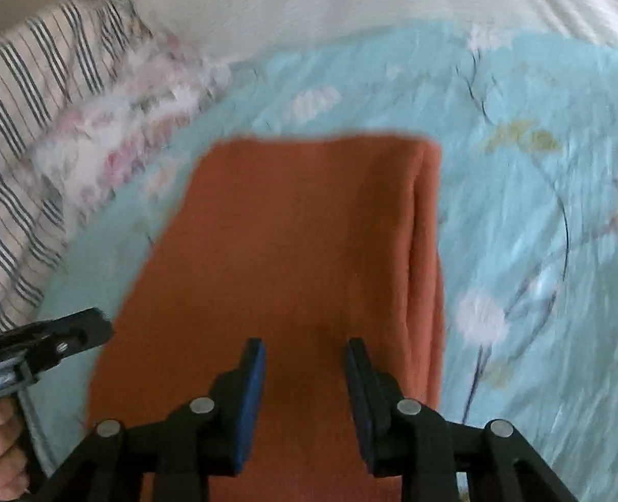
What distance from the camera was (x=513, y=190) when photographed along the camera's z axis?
0.620ft

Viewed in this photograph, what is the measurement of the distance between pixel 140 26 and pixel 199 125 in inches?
15.07

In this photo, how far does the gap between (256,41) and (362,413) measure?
0.58 m

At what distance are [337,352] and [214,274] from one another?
0.10 meters

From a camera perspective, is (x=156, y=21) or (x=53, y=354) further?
(x=156, y=21)

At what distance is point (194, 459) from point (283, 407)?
0.256ft

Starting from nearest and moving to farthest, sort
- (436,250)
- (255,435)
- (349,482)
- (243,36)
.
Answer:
(349,482), (255,435), (436,250), (243,36)

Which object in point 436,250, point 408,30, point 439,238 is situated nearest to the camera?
point 436,250

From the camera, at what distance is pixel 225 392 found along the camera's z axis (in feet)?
0.28

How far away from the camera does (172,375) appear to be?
6.29 inches

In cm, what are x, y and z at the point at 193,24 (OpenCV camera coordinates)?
(-22.6, -45.4, 47.5)

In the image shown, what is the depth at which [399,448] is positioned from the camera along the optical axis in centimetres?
6.6

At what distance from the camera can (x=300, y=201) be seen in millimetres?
213

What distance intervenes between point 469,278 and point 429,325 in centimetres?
6.0

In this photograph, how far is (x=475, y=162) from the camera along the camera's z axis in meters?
0.21

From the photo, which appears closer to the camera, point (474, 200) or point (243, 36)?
point (474, 200)

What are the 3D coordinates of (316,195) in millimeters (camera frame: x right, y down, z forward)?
(5, -38, 210)

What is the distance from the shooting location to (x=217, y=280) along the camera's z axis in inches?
7.60

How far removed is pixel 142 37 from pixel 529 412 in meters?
0.86

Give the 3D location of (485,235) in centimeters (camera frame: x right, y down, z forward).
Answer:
(11.4, -1.1, 18.1)

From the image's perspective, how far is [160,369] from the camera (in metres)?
0.17

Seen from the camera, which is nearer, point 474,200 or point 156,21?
point 474,200

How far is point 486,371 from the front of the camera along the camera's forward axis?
134mm
